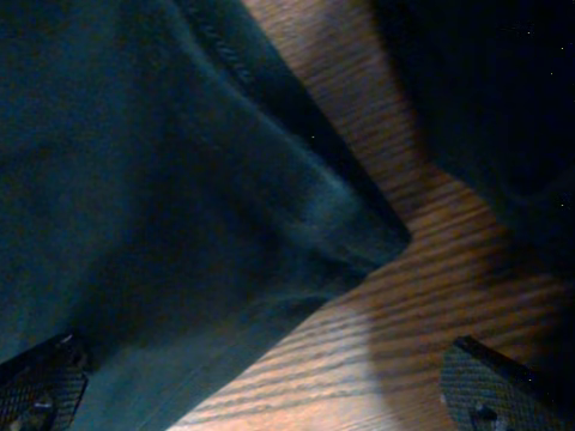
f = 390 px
Question: Tell me the horizontal and vertical moves to align the end effector with the long black fabric trousers at pixel (64, 180).
Answer: It needs 55 mm to the left and 35 mm up.

Question: Distance from the jaw tips to the long black fabric trousers at pixel (64, 180) along the approach axis?
Answer: Around 29 mm to go.

